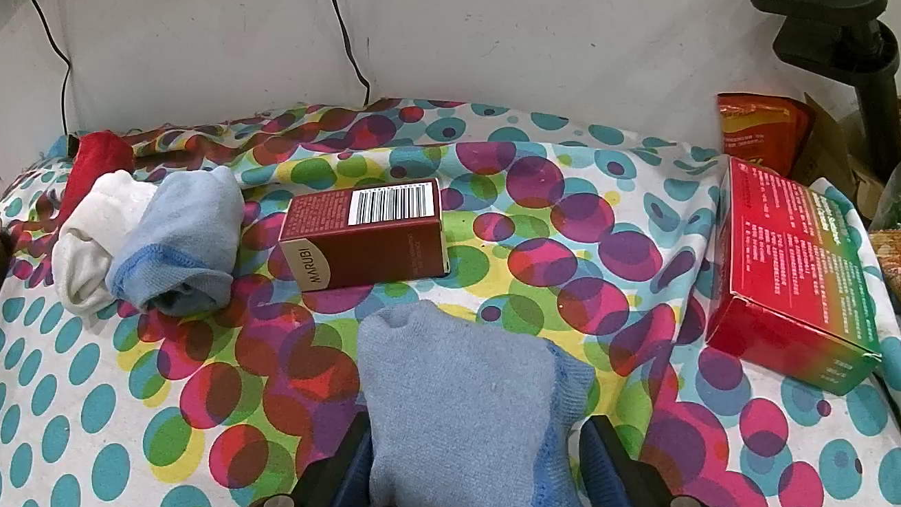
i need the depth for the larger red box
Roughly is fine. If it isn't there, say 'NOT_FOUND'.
It's 129 millimeters away.

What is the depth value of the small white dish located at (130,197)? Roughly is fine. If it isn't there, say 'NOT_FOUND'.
NOT_FOUND

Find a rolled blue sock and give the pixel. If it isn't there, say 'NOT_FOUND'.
(181,242)

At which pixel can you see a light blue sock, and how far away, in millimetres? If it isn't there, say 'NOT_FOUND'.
(463,421), 92 millimeters

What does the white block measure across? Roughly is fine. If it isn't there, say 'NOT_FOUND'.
NOT_FOUND

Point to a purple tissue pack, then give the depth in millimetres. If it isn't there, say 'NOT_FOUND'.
NOT_FOUND

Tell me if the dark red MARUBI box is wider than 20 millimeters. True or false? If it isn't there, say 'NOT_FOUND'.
true

